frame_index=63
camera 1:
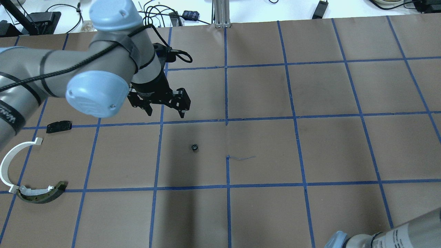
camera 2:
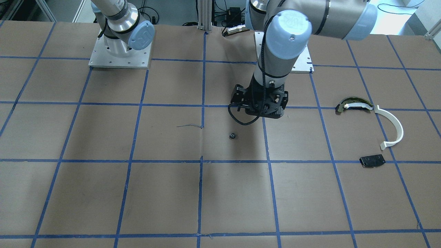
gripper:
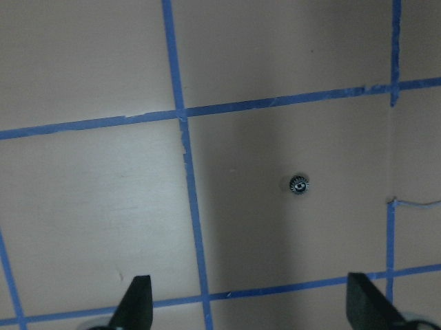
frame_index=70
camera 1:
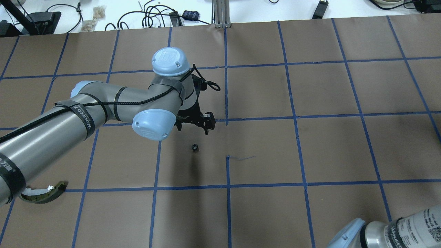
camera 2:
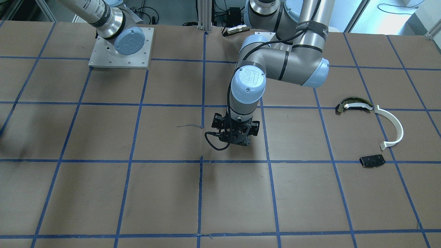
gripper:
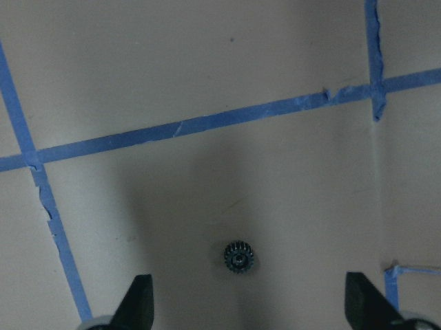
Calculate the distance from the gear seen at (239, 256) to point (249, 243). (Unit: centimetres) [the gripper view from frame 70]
1.2 centimetres
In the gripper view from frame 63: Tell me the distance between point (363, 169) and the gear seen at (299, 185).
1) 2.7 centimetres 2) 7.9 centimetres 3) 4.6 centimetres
2
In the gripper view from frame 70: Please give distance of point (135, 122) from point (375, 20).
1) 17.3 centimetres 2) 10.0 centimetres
1
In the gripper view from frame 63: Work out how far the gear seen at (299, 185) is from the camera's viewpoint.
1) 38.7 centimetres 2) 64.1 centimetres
1
